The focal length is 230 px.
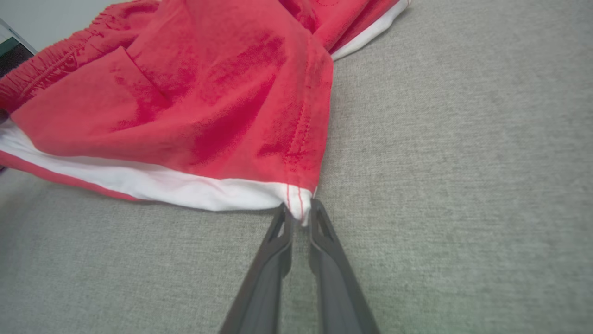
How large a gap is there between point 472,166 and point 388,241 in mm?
46

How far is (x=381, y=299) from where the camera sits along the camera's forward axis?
80mm

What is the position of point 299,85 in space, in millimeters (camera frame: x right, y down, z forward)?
(1, -47, 106)

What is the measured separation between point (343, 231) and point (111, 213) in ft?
0.507

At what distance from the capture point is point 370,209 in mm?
95

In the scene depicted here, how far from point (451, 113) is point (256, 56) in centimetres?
9.9

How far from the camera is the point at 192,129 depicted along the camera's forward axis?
12.0 cm

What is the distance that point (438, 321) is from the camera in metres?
0.072

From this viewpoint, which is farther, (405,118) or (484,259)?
(405,118)

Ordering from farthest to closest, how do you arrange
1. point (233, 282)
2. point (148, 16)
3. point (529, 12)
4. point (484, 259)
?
point (148, 16) → point (529, 12) → point (233, 282) → point (484, 259)

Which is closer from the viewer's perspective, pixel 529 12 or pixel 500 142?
pixel 500 142

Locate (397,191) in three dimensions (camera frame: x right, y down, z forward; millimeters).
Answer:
(42, 2, 96)

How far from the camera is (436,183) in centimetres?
9.2

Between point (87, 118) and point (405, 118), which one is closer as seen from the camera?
point (405, 118)

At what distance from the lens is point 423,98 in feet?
0.381

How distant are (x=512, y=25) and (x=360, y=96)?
0.101 m

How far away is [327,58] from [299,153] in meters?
0.053

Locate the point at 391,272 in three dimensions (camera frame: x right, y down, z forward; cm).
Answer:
(3.4, 3.2, 8.3)

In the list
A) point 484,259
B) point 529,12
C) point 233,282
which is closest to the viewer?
point 484,259

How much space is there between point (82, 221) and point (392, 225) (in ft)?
0.673

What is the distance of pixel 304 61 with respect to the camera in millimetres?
107

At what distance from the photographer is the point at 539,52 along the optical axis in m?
0.111

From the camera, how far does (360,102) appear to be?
0.420 ft
